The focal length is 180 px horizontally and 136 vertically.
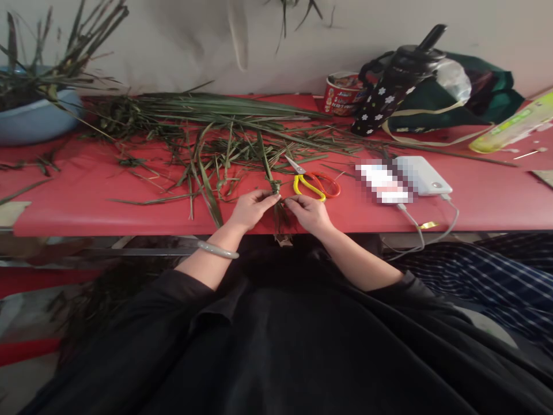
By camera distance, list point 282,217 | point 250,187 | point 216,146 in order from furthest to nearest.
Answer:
point 216,146 → point 250,187 → point 282,217

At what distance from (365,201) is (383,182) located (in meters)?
0.076

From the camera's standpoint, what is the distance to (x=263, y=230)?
1.203ft

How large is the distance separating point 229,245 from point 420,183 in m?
0.457

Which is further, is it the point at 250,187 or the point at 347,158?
the point at 347,158

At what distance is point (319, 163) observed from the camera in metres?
0.474

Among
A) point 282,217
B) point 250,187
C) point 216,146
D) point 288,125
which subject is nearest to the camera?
point 282,217

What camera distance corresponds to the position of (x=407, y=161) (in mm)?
454

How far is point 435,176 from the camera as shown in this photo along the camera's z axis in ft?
1.468

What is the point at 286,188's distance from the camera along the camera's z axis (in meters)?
0.419

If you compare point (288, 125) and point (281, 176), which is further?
point (288, 125)

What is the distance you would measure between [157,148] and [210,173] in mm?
197

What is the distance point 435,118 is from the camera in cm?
51.3

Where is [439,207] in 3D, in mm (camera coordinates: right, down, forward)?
(360, -1, 433)

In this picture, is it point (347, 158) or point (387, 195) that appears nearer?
point (387, 195)

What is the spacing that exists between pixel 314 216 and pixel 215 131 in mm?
430

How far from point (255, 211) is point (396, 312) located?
24.1cm

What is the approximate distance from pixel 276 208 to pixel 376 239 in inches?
11.50

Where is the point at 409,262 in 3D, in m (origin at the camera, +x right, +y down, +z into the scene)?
(0.503, 0.280, 0.738)

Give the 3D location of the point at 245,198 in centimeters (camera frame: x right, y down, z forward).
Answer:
(-5.7, -2.1, 32.3)

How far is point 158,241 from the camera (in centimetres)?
100.6

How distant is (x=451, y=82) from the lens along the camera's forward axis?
17.95 inches

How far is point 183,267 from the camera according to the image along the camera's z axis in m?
0.267
